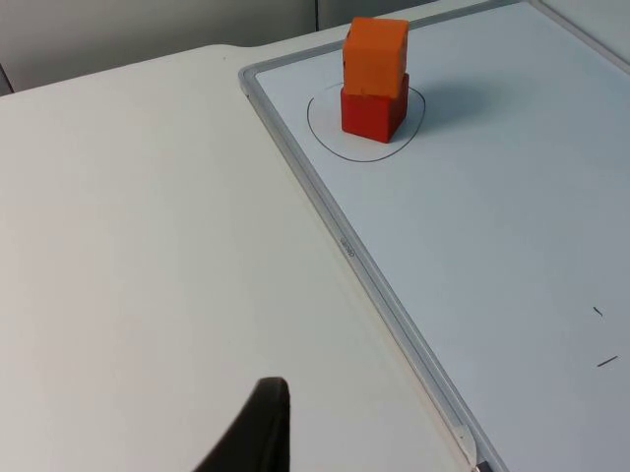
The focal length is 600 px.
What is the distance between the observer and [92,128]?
644mm

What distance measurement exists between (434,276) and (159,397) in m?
0.23

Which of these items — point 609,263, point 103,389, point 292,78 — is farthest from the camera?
point 292,78

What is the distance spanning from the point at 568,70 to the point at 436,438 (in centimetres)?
45.3

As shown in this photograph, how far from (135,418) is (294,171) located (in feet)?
0.88

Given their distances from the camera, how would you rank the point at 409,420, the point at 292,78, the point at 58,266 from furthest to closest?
the point at 292,78, the point at 58,266, the point at 409,420

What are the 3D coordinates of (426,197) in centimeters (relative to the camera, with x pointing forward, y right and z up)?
(54.2, 9.8, 4.5)

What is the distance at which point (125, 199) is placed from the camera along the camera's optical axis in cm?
56.9

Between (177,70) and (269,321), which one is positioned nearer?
(269,321)

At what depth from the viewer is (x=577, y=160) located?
564 mm

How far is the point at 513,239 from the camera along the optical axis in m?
0.50

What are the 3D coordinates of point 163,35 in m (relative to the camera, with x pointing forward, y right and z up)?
(0.770, -0.195, 0.267)

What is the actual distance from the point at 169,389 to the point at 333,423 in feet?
0.39

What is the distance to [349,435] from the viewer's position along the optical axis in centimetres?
40.6

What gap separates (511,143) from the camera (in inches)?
23.01

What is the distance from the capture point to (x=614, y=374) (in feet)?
1.38

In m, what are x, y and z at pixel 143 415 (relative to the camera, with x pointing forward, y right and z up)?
(0.423, -0.122, -0.117)

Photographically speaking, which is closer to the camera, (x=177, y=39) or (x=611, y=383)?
(x=611, y=383)

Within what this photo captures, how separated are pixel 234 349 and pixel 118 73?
0.42 m

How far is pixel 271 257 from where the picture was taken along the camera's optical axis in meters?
0.51

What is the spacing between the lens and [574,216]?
0.52m

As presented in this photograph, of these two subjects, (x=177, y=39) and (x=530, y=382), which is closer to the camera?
(x=530, y=382)

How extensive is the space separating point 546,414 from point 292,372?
0.17 metres
